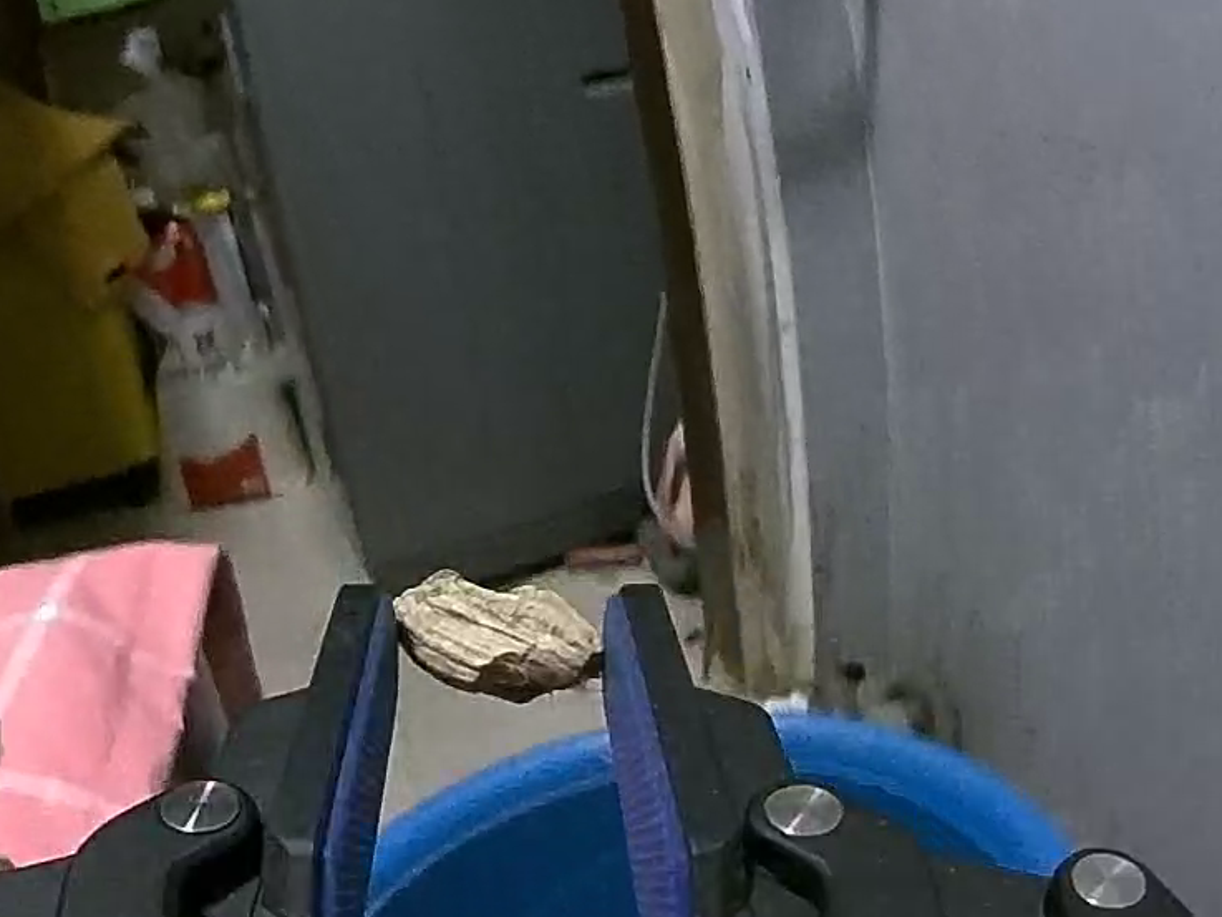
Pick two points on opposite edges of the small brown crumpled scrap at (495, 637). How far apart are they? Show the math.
Actual size ~ 1.3 cm
Opposite edges: (485, 696), (505, 588)
Apparent size = sqrt((505 - 485)**2 + (696 - 588)**2) = 110 px
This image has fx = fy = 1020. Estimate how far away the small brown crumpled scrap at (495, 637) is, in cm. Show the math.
Distance from the camera = focal length * actual size / apparent size = 1020 * 1.3 / 110 = 12.1 cm
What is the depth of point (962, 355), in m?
0.73
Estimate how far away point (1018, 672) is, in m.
0.72
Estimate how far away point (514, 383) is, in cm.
119.1
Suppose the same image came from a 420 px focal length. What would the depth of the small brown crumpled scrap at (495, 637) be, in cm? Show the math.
Distance from the camera = focal length * actual size / apparent size = 420 * 1.3 / 110 = 5.0 cm
